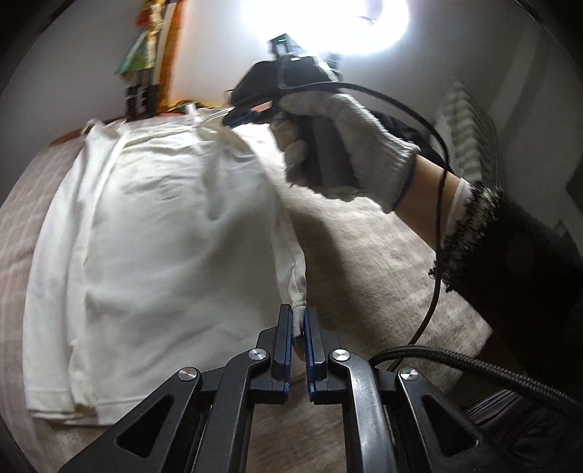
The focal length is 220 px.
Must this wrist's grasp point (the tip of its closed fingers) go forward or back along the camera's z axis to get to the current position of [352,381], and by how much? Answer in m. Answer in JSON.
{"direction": "back", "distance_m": 0.068}

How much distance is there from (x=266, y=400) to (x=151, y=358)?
0.279ft

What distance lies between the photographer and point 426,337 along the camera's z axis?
0.171 meters

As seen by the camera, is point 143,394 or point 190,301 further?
point 190,301

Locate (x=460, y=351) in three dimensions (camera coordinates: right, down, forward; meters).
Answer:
(0.175, 0.107, 0.169)

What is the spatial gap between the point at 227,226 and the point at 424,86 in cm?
84.6

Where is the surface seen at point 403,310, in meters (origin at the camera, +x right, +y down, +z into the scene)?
(0.103, 0.057, 0.186)

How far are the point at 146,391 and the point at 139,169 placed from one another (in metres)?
0.232

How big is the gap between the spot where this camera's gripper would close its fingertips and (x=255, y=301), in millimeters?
32

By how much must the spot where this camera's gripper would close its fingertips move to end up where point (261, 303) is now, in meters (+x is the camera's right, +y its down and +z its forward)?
(-0.022, 0.002, 0.019)

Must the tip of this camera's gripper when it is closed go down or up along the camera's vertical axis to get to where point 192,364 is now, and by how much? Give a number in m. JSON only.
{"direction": "down", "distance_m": 0.032}

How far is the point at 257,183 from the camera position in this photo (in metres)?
0.224

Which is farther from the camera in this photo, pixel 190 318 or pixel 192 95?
pixel 192 95

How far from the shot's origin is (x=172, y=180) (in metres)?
0.203

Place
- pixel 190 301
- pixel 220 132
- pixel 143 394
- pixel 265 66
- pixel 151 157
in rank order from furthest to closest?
pixel 220 132
pixel 151 157
pixel 265 66
pixel 190 301
pixel 143 394

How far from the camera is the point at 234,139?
0.889 feet

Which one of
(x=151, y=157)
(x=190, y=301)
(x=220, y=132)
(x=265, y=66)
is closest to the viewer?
(x=190, y=301)

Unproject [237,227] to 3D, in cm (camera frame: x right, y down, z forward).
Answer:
(-4.7, -1.8, 18.3)

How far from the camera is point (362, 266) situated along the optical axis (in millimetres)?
208

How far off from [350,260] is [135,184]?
23.7 centimetres

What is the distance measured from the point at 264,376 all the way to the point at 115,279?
13.1cm

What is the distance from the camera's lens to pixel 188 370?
0.211 feet

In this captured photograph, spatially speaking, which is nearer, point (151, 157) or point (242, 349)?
point (242, 349)

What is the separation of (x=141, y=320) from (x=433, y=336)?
9.54 inches

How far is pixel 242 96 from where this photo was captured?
0.187 m

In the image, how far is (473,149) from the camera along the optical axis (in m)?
0.542

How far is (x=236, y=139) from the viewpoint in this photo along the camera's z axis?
0.887 feet
